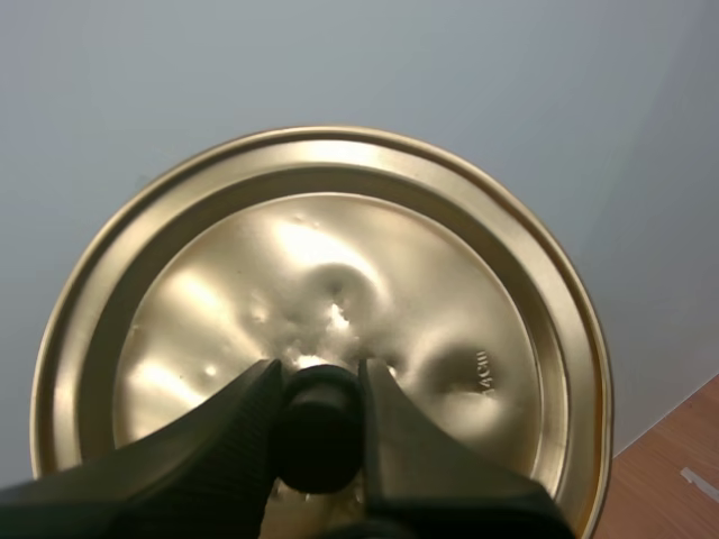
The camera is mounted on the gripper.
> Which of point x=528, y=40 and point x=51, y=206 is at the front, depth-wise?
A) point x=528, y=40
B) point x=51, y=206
B
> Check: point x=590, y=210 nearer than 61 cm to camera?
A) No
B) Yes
B
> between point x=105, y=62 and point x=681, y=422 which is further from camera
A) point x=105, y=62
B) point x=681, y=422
B
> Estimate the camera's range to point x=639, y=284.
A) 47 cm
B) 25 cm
A
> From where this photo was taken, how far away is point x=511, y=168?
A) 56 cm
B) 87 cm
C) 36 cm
C
